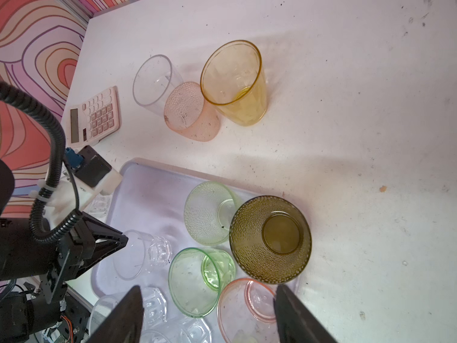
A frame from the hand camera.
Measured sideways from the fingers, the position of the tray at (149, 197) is 10.7 centimeters left.
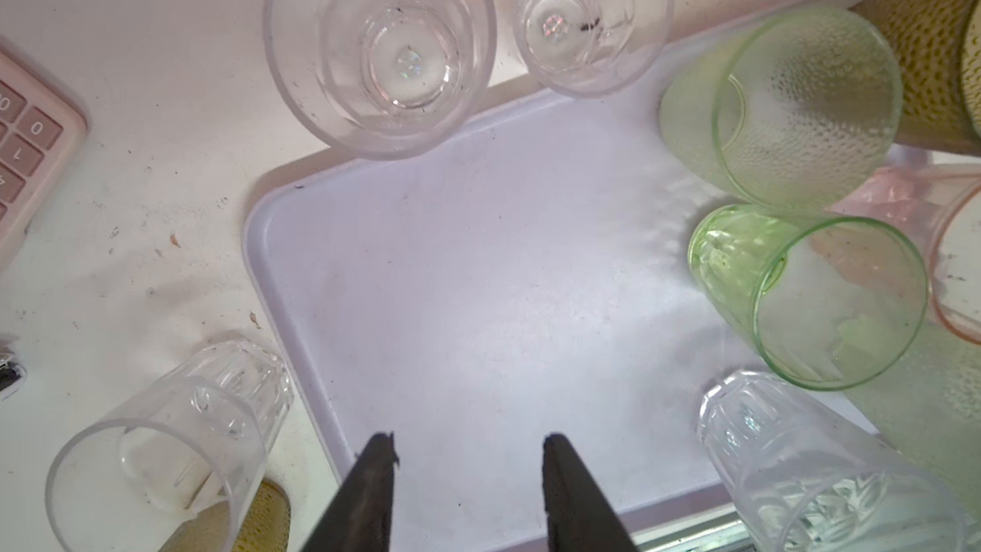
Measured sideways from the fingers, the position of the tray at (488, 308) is 1.5 centimeters right.
